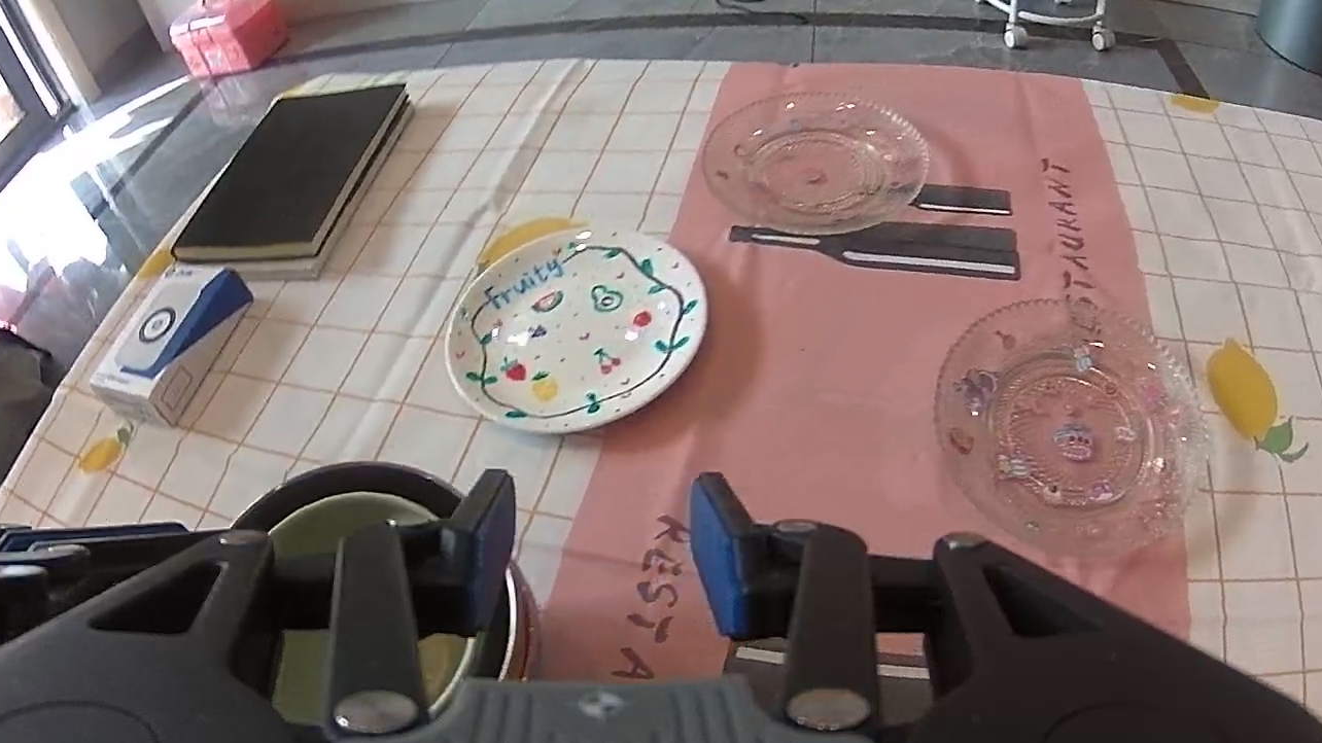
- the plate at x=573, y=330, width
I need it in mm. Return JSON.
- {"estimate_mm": 142}
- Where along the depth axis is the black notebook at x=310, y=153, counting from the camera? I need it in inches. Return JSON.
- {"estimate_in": 22.5}
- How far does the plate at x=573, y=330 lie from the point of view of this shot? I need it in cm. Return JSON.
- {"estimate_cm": 41.7}
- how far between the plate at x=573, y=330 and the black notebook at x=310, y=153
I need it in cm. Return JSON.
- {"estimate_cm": 29.6}
